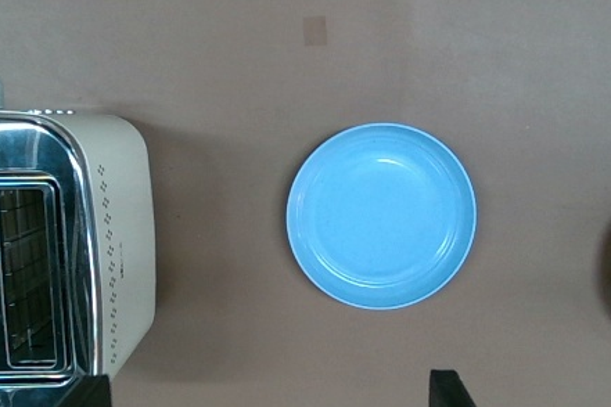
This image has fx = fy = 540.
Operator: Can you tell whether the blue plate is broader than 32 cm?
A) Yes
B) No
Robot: B
